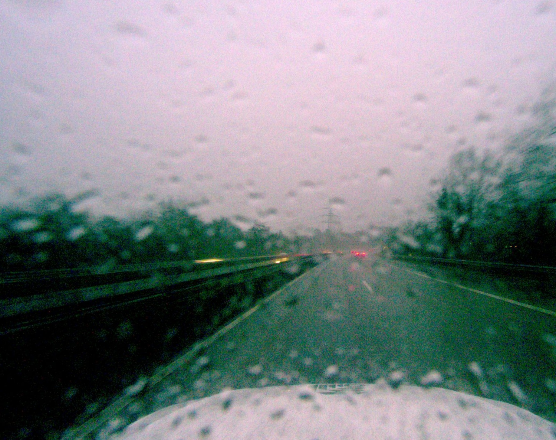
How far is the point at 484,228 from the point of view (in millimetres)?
34215

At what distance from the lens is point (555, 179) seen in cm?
1868

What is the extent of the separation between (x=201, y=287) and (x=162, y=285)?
120 cm

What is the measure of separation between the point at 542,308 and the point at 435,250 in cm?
3901

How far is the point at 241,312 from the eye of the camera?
9.30 metres

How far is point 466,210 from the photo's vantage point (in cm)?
3724

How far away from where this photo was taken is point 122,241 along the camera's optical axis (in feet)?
127

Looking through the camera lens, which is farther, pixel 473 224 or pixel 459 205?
pixel 459 205

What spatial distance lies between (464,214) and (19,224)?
40428mm

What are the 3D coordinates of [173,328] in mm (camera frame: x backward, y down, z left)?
(-7253, 2104, 1986)

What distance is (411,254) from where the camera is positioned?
155 feet

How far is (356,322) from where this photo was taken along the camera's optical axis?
7.22 metres

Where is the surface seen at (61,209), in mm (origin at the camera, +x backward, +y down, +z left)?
(-30872, -610, 16400)

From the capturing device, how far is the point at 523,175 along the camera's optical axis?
19.5m

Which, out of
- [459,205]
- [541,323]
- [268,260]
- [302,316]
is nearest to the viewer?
[541,323]

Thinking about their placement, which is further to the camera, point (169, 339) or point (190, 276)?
point (190, 276)

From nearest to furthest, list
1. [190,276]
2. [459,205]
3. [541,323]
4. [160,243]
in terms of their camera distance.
[541,323]
[190,276]
[459,205]
[160,243]

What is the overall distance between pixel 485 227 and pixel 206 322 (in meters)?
33.7

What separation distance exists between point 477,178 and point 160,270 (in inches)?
1419

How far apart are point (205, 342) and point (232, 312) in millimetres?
2984

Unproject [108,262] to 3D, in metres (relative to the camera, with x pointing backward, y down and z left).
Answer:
(-33.62, 3.75, 14.42)

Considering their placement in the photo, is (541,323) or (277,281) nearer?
(541,323)

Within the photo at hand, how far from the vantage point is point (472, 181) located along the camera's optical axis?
3516cm
